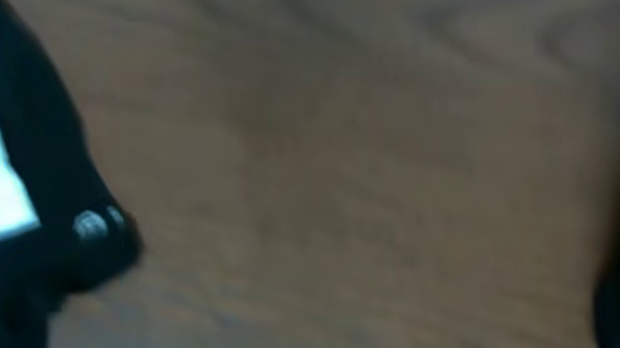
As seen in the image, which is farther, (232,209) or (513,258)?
(513,258)

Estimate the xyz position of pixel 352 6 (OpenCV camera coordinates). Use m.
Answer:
(0.030, -0.126, 0.467)

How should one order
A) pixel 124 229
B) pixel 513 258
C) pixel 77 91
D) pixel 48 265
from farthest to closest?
pixel 513 258 > pixel 77 91 > pixel 124 229 > pixel 48 265

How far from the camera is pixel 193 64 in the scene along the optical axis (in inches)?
17.07

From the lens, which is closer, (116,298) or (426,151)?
(116,298)

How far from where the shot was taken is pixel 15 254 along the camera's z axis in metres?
0.356

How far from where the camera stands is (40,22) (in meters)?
0.420

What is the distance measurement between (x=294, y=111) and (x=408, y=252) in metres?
0.131

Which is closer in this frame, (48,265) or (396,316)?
(48,265)

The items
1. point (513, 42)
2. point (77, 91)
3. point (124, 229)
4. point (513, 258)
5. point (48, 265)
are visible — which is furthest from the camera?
point (513, 42)

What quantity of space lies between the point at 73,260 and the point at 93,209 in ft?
0.125

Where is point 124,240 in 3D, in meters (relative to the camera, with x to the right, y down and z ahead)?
(-0.124, 0.044, 0.381)

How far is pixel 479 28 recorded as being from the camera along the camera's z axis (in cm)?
48.2

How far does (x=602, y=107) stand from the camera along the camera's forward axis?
48.5 cm

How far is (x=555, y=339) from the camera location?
434mm

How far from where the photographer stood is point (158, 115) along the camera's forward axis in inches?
16.53

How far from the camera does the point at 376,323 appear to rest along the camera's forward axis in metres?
0.413

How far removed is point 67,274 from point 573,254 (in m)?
0.360

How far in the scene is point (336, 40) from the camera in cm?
45.8

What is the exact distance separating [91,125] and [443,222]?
0.262 metres

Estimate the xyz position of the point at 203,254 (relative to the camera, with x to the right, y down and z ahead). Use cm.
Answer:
(-7.4, 5.6, 40.2)

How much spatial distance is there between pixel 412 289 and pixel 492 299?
0.193 ft

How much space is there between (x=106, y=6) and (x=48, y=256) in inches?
7.50
